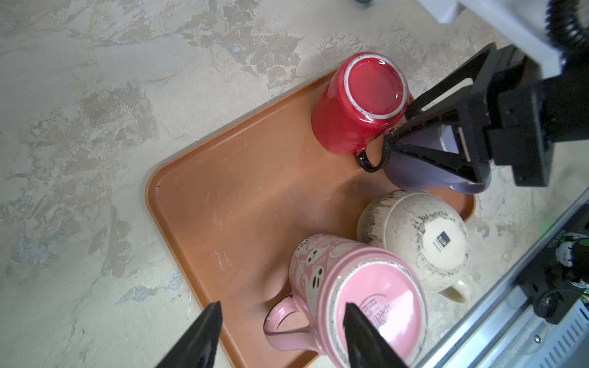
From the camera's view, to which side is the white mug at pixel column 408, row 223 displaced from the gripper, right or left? Right.
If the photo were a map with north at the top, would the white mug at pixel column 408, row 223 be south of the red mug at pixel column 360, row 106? Yes.
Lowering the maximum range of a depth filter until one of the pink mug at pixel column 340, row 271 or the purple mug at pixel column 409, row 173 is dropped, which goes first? The purple mug.
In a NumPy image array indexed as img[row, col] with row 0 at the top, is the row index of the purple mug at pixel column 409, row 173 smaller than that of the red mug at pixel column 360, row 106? No.
